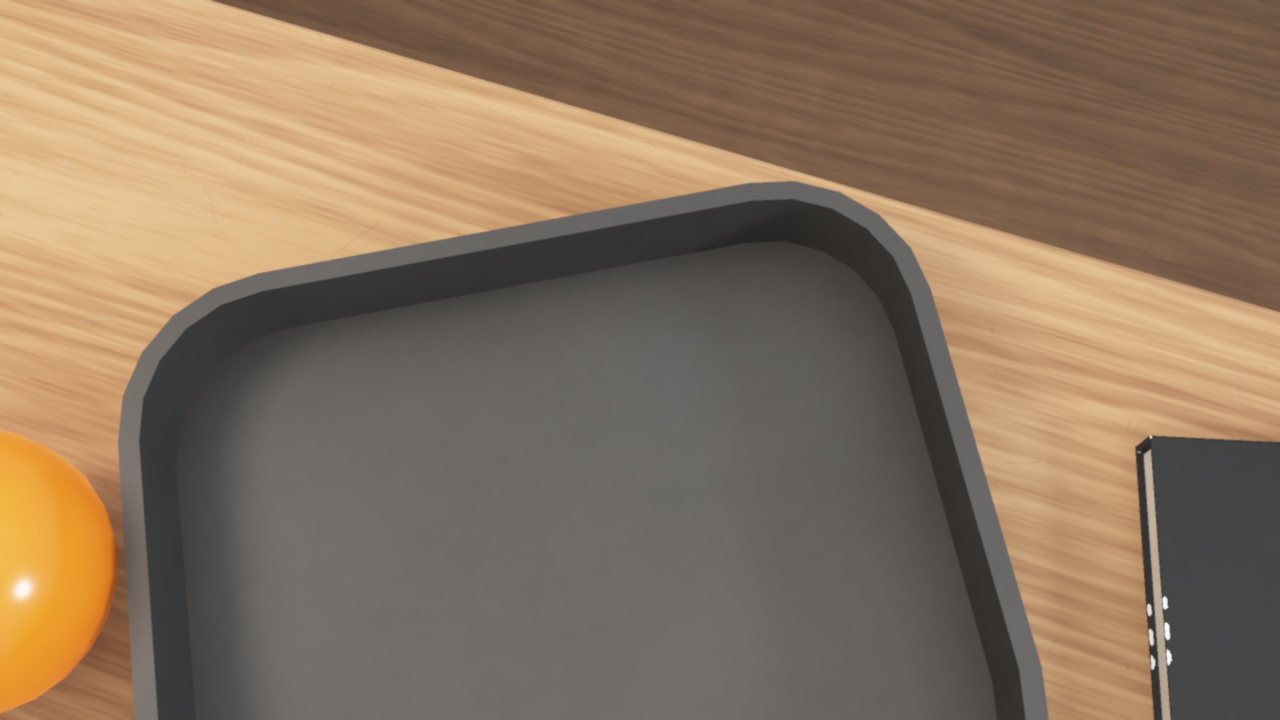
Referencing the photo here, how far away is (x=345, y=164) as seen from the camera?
1.391 ft

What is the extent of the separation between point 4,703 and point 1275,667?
33.3cm

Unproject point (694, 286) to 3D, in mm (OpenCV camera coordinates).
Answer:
(17, -23, 404)

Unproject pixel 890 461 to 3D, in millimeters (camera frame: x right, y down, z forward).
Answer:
(74, 30, 384)

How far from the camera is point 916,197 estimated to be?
140.9 centimetres

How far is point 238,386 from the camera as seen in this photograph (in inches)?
15.58

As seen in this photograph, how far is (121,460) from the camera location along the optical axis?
1.174 feet

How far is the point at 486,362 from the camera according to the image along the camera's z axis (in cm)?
39.7

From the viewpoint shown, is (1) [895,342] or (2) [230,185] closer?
(1) [895,342]

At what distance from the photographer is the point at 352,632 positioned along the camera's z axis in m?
0.370

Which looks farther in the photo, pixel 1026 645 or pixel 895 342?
pixel 895 342

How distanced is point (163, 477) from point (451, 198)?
4.84 inches

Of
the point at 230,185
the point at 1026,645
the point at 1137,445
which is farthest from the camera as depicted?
the point at 230,185

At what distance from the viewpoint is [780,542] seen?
0.377 metres

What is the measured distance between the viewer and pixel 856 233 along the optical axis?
384 millimetres

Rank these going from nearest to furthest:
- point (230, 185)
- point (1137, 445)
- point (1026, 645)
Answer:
point (1026, 645), point (1137, 445), point (230, 185)

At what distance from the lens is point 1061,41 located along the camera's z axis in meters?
1.472

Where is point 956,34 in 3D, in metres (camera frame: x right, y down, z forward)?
(0.358, -0.368, 1.477)

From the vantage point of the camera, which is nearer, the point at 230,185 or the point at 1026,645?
the point at 1026,645

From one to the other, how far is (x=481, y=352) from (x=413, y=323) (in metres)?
0.023

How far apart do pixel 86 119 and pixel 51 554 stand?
16.9 cm

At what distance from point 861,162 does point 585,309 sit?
1074 mm

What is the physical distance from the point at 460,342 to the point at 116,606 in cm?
12.5
